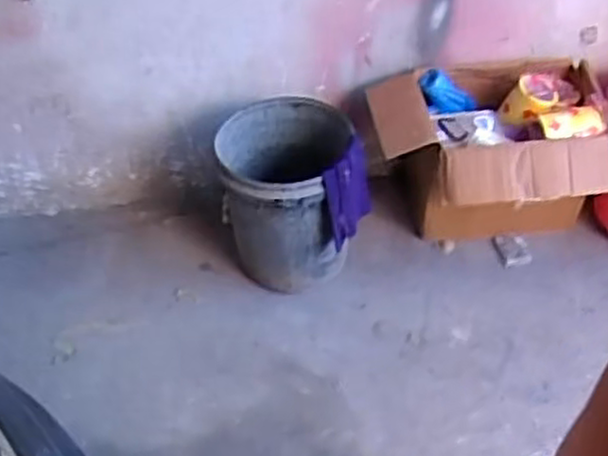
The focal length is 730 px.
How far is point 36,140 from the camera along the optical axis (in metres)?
1.91

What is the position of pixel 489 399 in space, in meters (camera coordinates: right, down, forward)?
(0.387, 0.359, 1.537)

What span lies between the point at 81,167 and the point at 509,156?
3.672 feet

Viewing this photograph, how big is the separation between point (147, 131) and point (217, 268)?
41.6 centimetres

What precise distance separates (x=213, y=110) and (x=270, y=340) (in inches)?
25.52

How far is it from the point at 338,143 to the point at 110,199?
2.189 feet

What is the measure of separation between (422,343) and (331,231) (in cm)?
33.5

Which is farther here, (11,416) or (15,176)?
(15,176)

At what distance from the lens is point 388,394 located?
1575 millimetres

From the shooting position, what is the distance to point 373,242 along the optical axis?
1.97 meters

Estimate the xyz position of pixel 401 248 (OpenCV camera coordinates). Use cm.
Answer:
(25.7, 5.4, 193.9)

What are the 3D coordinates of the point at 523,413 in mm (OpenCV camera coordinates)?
(446, 378, 1496)

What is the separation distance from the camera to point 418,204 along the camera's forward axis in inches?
71.03

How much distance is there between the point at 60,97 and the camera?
1816 mm

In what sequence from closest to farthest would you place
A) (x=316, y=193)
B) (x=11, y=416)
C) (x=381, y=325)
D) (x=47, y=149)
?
(x=11, y=416), (x=316, y=193), (x=381, y=325), (x=47, y=149)

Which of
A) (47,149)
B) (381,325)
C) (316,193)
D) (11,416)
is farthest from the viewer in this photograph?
(47,149)

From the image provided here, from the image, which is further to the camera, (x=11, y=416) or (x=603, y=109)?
(x=603, y=109)

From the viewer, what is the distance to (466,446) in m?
1.47

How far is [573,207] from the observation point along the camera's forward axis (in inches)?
76.00

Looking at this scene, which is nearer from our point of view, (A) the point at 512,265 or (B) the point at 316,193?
(B) the point at 316,193

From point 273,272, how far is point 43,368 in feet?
1.90

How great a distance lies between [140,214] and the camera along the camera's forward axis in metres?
2.04

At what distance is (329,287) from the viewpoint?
1.83 metres
